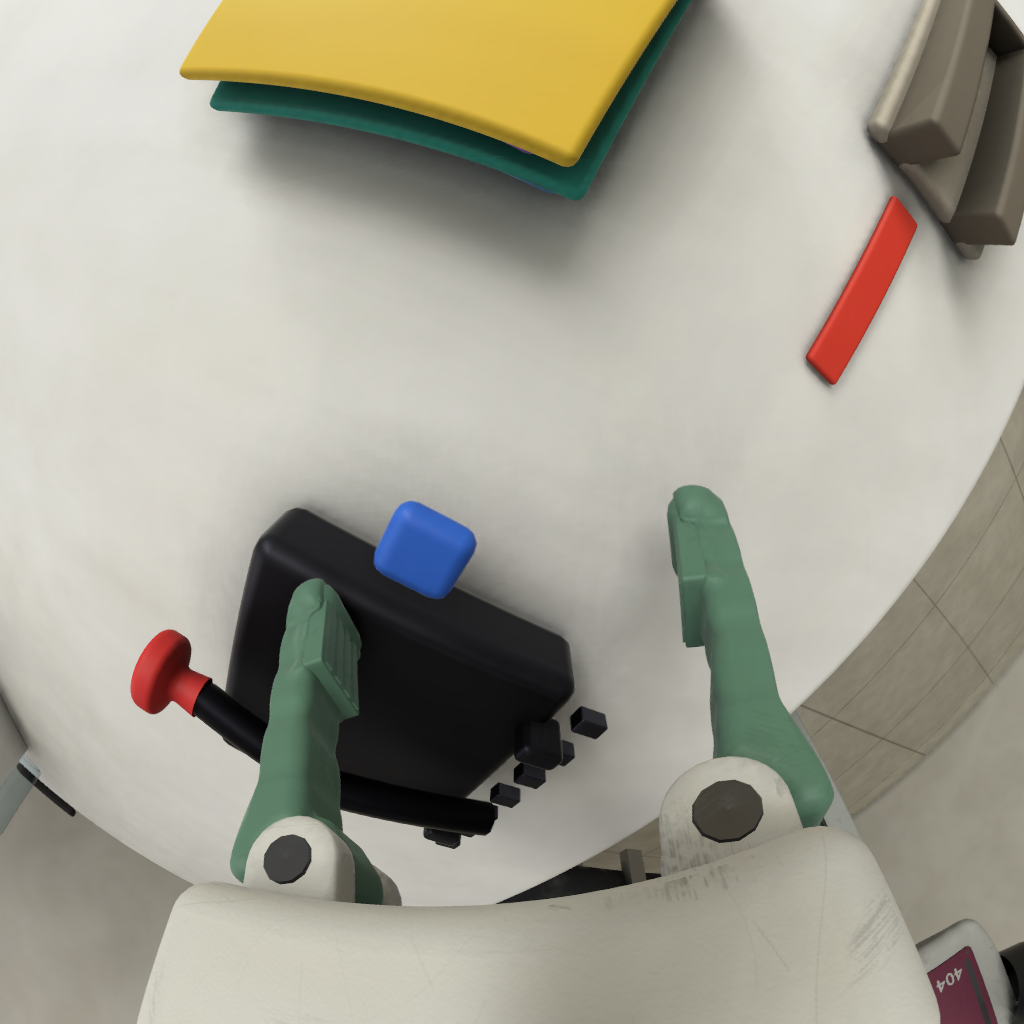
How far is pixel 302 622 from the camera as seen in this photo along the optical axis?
0.117 metres

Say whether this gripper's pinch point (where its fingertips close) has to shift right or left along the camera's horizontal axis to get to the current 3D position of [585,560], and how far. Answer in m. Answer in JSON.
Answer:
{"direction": "right", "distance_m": 0.031}

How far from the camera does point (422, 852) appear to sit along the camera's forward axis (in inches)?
11.32

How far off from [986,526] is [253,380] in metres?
2.023

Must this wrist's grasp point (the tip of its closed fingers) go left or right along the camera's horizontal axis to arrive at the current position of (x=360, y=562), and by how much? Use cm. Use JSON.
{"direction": "left", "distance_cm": 4.9}

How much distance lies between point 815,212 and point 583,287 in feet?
0.318

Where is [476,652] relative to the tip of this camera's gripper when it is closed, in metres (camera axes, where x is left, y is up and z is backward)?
(0.009, -0.029, -0.013)

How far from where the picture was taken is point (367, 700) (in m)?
0.157

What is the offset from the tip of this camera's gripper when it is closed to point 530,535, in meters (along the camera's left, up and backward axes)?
(-0.010, 0.010, -0.033)

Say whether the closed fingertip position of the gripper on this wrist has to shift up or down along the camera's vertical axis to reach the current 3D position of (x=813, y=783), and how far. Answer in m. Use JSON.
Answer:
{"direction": "down", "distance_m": 0.018}

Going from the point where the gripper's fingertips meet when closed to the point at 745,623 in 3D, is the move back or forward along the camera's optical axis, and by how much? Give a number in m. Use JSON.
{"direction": "back", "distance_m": 0.057}

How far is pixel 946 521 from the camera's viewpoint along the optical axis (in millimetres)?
163

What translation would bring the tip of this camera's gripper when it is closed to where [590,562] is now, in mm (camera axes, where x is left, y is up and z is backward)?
(-33, 0, -37)

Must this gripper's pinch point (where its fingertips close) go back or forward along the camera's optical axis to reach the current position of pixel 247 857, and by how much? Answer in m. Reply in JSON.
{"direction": "back", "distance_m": 0.083}

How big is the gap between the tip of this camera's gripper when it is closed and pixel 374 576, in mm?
46

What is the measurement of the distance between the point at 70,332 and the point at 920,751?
3.321 metres

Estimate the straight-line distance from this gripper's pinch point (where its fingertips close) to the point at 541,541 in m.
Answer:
0.037

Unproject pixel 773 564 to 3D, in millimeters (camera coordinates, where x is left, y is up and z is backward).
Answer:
(-113, -23, -172)

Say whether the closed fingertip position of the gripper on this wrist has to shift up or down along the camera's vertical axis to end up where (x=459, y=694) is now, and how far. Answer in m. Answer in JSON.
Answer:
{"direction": "down", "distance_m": 0.047}

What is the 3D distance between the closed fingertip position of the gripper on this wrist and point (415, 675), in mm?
52
